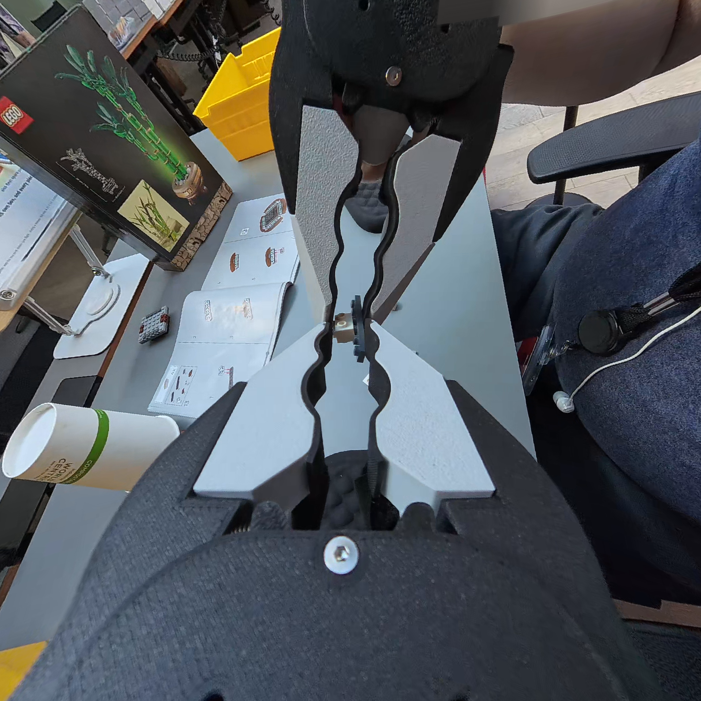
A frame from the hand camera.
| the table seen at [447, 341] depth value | 28.7 cm. |
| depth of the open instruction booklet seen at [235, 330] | 39.8 cm. |
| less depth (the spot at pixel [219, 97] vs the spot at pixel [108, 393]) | The spot at pixel [108, 393]. |
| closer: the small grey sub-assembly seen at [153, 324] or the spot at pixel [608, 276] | The spot at pixel [608, 276]. |
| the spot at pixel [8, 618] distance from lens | 33.5 cm. |
